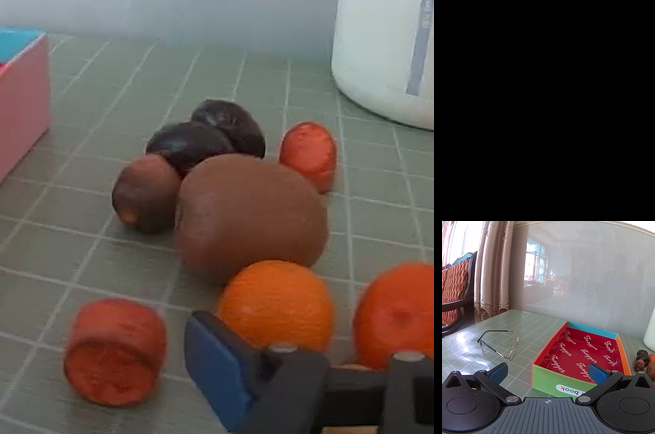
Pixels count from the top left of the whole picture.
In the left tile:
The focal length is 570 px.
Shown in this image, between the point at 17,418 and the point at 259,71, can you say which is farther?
the point at 259,71

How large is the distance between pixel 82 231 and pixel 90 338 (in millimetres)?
95

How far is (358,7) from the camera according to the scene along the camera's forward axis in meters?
0.354

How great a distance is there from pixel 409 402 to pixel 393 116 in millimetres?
310

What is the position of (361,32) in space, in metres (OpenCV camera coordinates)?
(0.099, -0.117, 0.358)

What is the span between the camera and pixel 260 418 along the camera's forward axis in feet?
0.251

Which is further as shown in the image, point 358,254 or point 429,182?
point 429,182

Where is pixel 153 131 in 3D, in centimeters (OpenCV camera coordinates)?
(-3.6, -4.9, 32.9)

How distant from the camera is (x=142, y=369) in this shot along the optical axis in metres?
0.161

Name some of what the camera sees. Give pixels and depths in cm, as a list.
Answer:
- brown fruit (145, 193): 23.4 cm
- kiwi (250, 228): 20.3 cm

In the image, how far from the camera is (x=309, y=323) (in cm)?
17.5

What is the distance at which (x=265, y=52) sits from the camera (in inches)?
19.33

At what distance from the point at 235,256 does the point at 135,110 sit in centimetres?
17.8

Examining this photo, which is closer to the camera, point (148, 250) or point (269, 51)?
point (148, 250)

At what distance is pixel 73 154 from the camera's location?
0.298 m

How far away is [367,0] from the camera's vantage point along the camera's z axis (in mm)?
346

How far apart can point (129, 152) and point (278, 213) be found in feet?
0.411

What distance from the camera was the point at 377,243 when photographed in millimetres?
260
